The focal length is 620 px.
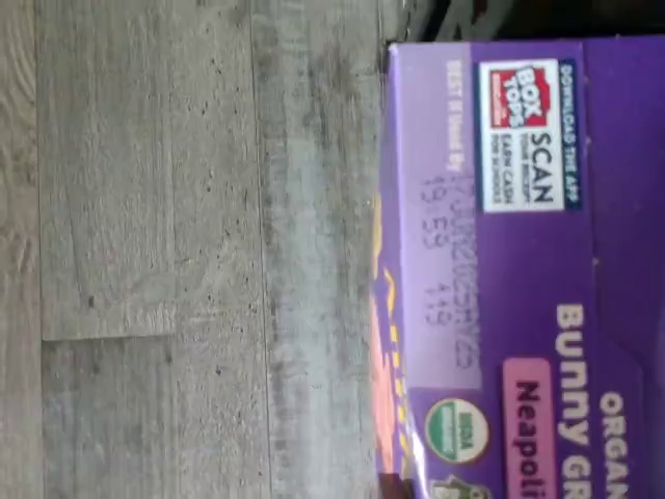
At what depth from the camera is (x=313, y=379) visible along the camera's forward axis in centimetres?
40.9

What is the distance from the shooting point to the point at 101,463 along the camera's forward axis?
1.306ft

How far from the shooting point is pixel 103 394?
1.317ft

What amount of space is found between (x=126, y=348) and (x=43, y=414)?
65mm

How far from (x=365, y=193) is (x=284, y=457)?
0.180m

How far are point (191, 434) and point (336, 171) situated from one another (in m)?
0.195

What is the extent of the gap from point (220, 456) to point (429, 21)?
0.940ft

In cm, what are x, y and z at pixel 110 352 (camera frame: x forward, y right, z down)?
(40.4, -14.8, 5.9)

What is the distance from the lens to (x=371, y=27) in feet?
1.403

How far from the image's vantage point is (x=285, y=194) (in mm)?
417

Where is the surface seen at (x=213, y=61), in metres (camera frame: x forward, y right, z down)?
(0.420, -0.085, -0.133)

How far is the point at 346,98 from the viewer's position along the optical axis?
0.423 m

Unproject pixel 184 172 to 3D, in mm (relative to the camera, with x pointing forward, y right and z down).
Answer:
(414, -104, -58)

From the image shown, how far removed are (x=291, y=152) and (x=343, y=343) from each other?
0.132 meters

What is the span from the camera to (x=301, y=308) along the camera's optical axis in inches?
16.20

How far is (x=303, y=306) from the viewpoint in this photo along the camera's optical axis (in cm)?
41.2

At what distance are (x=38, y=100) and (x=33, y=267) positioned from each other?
0.110 m

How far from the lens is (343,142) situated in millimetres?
421
